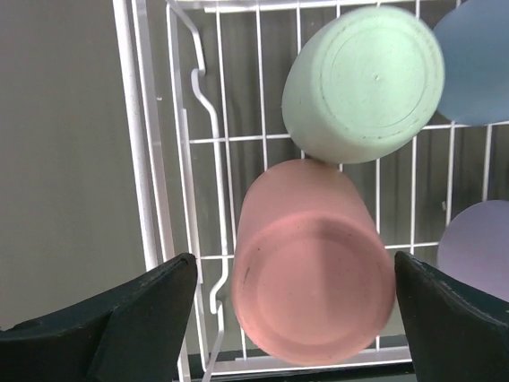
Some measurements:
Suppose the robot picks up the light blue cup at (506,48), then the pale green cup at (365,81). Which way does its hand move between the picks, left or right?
Left.
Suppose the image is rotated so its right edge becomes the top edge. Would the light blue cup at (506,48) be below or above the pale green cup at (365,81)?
Above.
